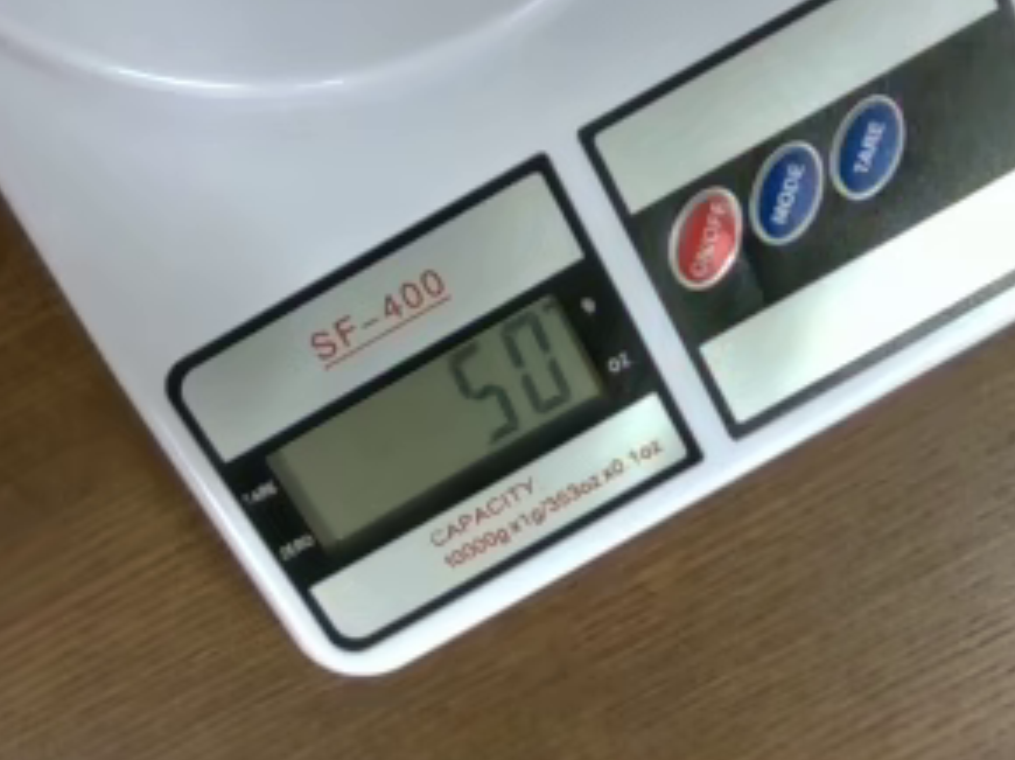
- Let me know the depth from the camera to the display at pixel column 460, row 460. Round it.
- 18 cm
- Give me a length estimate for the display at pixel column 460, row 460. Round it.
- 5 cm
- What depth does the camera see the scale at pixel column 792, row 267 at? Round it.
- 18 cm
